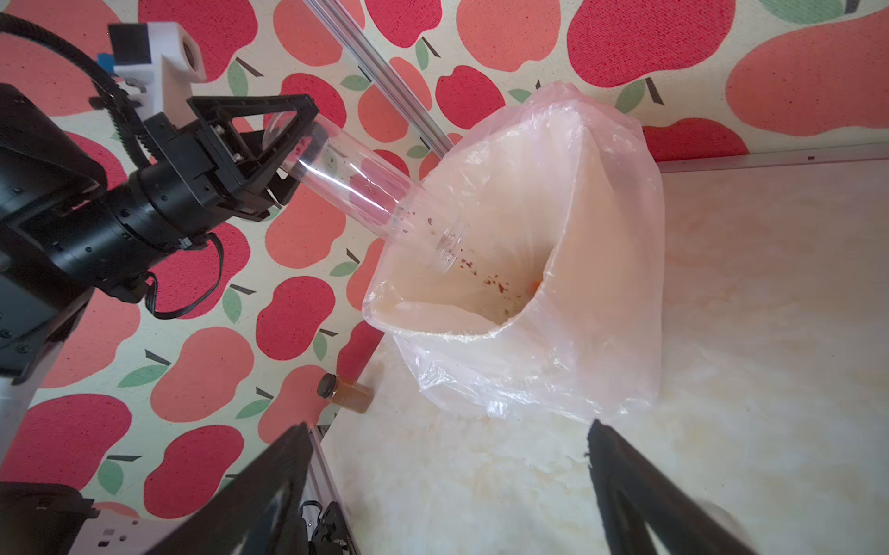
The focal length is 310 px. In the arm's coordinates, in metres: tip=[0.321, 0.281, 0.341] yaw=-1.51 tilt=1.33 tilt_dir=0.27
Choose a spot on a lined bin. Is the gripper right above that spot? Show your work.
Lined bin: at (433, 328)
Going straight down, the gripper lands at: (686, 551)
Error right in the picture ≈ -0.066 m
Error up in the picture ≈ 0.103 m
Picture right, in the arm's axes = (cos(yaw), sin(yaw)) = (cos(-1.51), sin(-1.51)) = (0.061, -0.998)
Picture up, in the arm's axes = (-sin(yaw), cos(yaw)) = (0.998, 0.061)
Move = error right × picture right + error up × picture up = -0.066 × (0.061, -0.998) + 0.103 × (0.998, 0.061) = (0.099, 0.072) m
New position = tip + move = (0.321, 0.281) + (0.099, 0.072) = (0.420, 0.353) m
Length of the move = √(0.099² + 0.072²) = 0.122 m
Lined up (within 0.02 m)? 0.122 ≥ 0.02, so no
